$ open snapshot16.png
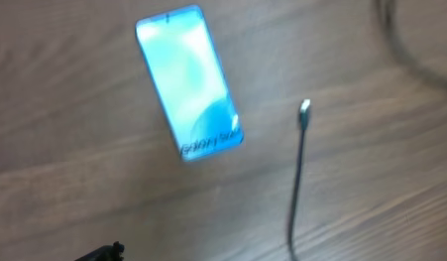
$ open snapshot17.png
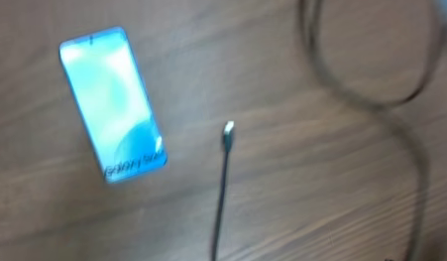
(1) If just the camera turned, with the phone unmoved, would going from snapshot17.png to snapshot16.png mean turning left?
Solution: yes
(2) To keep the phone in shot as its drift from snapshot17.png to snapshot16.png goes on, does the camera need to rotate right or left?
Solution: right
